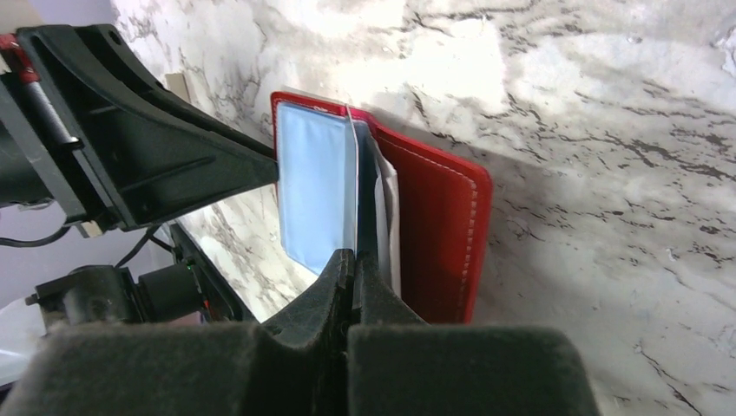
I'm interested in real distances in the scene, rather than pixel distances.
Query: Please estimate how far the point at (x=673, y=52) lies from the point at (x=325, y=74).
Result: The distance is about 0.138 meters.
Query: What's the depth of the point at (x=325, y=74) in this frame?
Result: 0.184 meters, roughly.
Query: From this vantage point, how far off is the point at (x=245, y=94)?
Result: It's roughly 0.254 meters from the lens.
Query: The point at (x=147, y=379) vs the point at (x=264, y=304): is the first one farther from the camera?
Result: No.
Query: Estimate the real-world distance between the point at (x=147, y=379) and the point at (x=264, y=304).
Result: Just about 0.317 meters.
